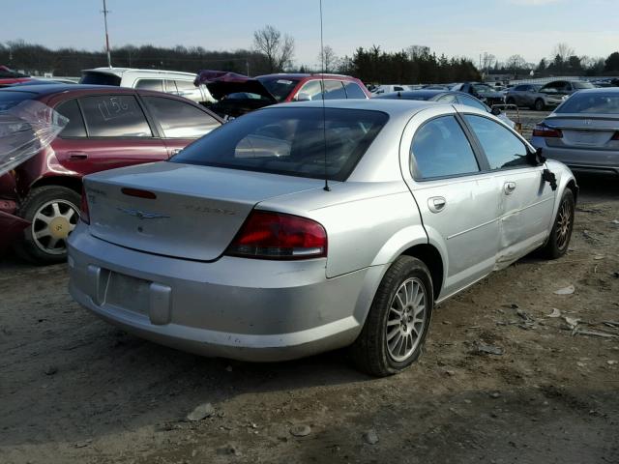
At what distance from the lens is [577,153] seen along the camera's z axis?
29.5 feet

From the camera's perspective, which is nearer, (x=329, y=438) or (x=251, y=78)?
(x=329, y=438)

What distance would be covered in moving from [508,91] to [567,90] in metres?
3.66

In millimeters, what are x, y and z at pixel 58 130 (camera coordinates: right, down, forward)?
(-2215, -900, 5523)

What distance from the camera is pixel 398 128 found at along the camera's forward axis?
12.2 ft

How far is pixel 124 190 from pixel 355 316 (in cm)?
136

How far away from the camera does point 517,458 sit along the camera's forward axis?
2.76 meters

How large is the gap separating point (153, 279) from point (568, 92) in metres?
36.4

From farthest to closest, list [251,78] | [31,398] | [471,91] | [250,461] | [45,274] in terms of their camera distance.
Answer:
1. [471,91]
2. [251,78]
3. [45,274]
4. [31,398]
5. [250,461]

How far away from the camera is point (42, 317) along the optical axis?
14.3 ft

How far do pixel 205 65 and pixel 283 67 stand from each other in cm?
3437

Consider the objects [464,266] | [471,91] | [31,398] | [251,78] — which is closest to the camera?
[31,398]

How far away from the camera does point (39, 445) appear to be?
2822 millimetres

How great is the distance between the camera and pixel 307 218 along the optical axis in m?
2.91

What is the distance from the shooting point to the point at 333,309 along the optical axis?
3.02m

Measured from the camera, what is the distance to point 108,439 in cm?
287

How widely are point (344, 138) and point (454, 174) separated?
2.70ft

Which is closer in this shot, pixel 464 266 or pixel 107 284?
pixel 107 284

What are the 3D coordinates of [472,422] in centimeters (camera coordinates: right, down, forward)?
(79, 93, 305)

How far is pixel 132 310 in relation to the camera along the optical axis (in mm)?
3129

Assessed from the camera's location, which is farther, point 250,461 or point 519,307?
point 519,307

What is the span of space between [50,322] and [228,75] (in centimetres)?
785

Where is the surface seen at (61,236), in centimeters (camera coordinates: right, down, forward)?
(-222, 4, 561)
